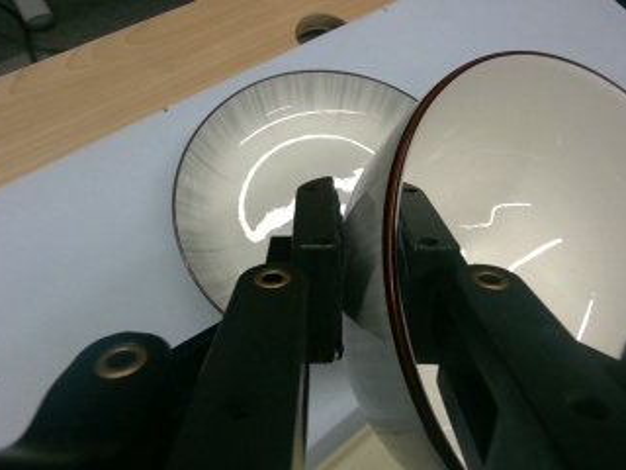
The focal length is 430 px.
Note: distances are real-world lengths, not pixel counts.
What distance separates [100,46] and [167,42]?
5.0 cm

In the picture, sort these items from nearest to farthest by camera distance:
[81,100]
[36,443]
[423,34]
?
1. [36,443]
2. [81,100]
3. [423,34]

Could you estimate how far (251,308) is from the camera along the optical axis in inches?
2.58

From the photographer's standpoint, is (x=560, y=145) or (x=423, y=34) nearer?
(x=560, y=145)

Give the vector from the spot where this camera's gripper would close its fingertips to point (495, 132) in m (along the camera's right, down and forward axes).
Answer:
(0.041, -0.023, 0.006)

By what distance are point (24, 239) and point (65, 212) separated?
0.086 ft

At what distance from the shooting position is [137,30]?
34.2cm

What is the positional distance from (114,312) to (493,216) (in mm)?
205

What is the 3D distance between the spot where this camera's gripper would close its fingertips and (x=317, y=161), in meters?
0.178

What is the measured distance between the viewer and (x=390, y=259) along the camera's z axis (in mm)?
73

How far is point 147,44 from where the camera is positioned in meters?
0.337

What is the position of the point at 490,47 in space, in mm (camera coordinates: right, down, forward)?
(146, -154, 343)

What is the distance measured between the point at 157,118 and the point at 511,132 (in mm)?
241

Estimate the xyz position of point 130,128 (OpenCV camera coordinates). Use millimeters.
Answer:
(-121, -71, 284)

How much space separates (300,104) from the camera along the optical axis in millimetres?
278

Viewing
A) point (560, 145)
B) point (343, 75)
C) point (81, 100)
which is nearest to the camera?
point (560, 145)

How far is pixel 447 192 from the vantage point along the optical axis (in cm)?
12.6

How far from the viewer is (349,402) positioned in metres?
0.232

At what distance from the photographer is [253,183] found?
0.269m

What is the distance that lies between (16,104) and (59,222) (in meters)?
0.115

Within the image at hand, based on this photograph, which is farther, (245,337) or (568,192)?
(568,192)

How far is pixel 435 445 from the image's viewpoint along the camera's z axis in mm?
65

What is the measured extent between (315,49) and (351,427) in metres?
0.264

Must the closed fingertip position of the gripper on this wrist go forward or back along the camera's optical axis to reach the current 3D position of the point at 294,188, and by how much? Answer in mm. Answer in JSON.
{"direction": "forward", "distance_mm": 165}

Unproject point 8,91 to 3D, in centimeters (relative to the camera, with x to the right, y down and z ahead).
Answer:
(-21.8, -10.3, 30.9)

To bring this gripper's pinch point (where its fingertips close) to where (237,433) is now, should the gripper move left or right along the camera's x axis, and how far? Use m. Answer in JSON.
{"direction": "left", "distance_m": 0.016}

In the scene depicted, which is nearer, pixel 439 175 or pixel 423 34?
pixel 439 175
